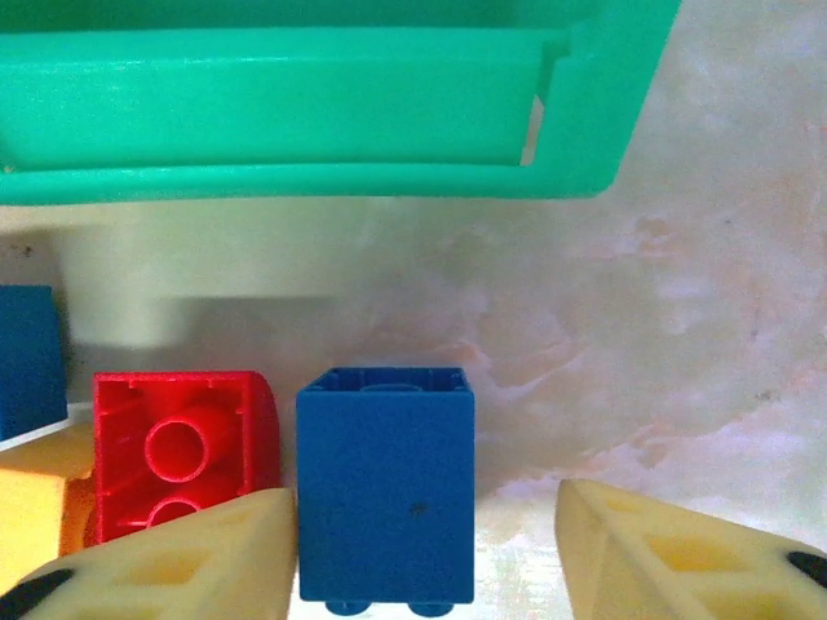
> To crop the red brick at (181, 452) out of this picture while leaving the blue brick at (385, 497) in, which edge, left or right, should the crop come from?
left
> Pushing the red brick at (181, 452) from its left side in the image, would it travel toward the middle or the edge of the photo?
the middle
